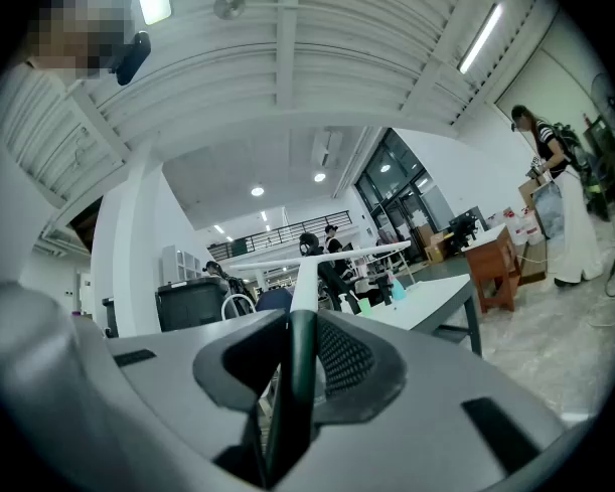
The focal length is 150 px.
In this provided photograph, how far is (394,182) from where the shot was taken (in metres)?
4.398

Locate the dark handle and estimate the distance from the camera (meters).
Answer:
(298, 359), 0.090 meters

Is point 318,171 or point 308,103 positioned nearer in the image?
point 308,103

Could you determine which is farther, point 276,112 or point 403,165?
point 403,165

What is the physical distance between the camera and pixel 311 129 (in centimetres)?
369.3

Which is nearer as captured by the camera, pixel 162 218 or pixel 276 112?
pixel 276 112

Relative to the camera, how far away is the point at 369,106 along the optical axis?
4.639 ft

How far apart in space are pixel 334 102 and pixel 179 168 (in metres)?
4.521

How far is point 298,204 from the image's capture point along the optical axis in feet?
22.087

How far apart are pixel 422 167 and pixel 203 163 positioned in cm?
615.1

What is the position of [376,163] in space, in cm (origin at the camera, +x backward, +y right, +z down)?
(-473.2, 250.5, -292.5)

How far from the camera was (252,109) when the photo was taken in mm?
1125

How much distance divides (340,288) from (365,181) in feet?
19.122

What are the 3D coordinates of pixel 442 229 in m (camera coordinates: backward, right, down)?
(-3.388, 3.716, -0.398)

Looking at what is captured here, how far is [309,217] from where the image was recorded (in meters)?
6.635

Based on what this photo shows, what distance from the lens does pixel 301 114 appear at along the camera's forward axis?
4.098 ft

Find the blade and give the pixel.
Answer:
(326, 260)

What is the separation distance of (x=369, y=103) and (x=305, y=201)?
554.3 cm

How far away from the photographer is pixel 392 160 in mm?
4085
